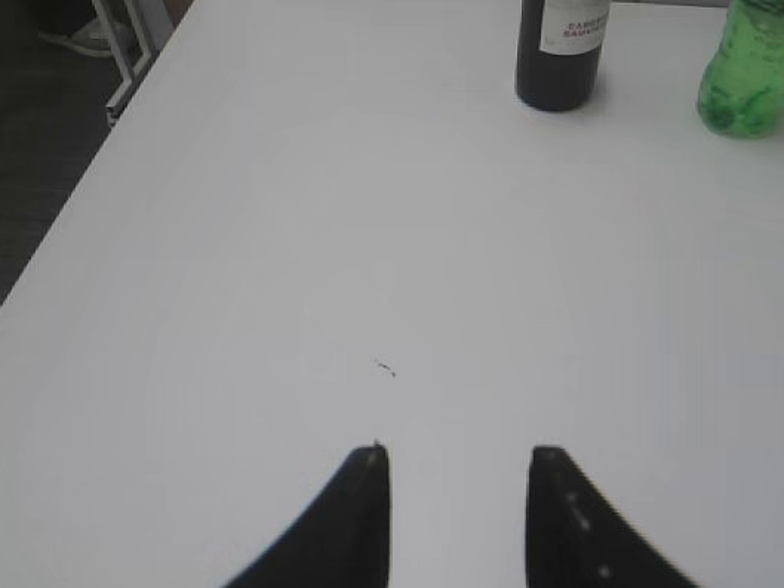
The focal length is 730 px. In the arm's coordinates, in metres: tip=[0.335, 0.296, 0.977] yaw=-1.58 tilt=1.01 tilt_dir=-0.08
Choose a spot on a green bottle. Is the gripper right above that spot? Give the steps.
Green bottle: at (775, 12)
Going straight down, the gripper lands: below the image
Gap right in the image ≈ 0.202 m
Gap up in the image ≈ 0.358 m
Image right, in the arm's axes = (cos(yaw), sin(yaw)) = (cos(-1.58), sin(-1.58)) = (-0.009, -1.000)
Image up, in the arm's axes = (-sin(yaw), cos(yaw)) = (1.000, -0.009)
Move = gap right · image right + gap up · image up = 0.202 · (-0.009, -1.000) + 0.358 · (1.000, -0.009) = (0.356, -0.205) m
Goal = tip + move = (0.335, 0.296) + (0.356, -0.205) = (0.691, 0.091) m
Distance to move = √(0.356² + (-0.205)²) = 0.411 m
Lined up (within 0.02 m)? 0.411 ≥ 0.02, so no
